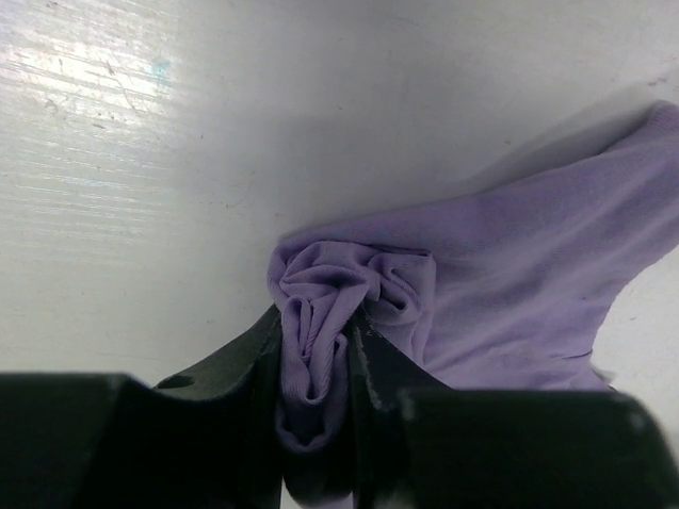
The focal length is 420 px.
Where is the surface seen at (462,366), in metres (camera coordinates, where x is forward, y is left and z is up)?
(0.191, -0.056, -0.052)

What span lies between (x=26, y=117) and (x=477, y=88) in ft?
0.399

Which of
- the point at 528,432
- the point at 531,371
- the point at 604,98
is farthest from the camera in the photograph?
the point at 531,371

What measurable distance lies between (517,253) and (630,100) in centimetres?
5.9

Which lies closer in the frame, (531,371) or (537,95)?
(537,95)

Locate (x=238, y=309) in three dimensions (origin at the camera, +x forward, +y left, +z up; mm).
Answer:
(162, 39, -21)

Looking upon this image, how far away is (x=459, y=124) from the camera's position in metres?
0.127

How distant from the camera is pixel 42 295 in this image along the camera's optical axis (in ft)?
0.464

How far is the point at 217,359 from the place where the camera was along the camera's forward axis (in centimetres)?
9.1

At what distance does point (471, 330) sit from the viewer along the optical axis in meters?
0.170

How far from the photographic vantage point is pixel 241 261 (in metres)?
0.147

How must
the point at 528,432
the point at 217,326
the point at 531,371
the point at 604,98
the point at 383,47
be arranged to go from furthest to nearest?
the point at 531,371 → the point at 217,326 → the point at 604,98 → the point at 383,47 → the point at 528,432

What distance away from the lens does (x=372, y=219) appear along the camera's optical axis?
0.142m

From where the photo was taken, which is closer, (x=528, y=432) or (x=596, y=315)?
(x=528, y=432)

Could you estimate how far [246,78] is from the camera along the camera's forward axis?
4.27 inches

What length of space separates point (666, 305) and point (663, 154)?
122mm

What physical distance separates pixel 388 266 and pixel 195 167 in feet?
0.227

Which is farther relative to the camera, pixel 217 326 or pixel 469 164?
pixel 217 326

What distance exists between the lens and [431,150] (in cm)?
13.2

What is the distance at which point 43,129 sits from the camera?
108mm

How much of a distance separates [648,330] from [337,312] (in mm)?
202

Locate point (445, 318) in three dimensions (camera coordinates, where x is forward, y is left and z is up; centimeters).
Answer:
(16.7, -4.2, -2.6)

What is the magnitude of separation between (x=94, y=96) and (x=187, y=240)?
0.050 meters
